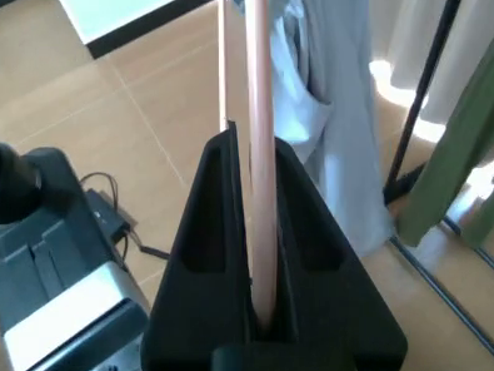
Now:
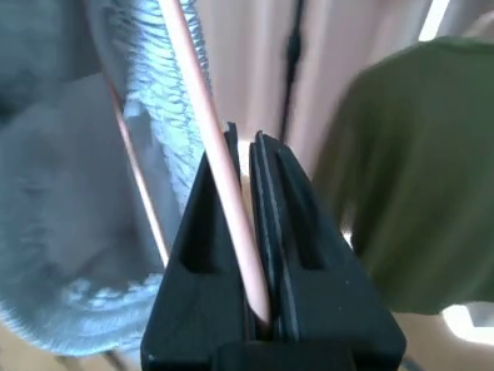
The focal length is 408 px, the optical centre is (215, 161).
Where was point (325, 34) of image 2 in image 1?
out of view
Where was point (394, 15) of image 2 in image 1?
out of view
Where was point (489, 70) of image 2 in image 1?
out of view
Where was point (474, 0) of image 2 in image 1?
out of view
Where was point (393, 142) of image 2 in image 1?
out of view
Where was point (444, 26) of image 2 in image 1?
out of view
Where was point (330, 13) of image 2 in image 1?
out of view
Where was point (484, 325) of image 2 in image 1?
out of view
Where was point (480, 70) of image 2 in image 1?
out of view
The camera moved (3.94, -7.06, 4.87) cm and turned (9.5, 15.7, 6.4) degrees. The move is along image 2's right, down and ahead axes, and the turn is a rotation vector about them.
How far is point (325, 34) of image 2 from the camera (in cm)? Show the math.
Match in image 1: out of view, so can't triangulate
Depth ≈ 89.2 cm
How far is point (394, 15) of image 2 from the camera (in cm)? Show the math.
Match in image 1: out of view, so can't triangulate
Depth ≈ 77.1 cm
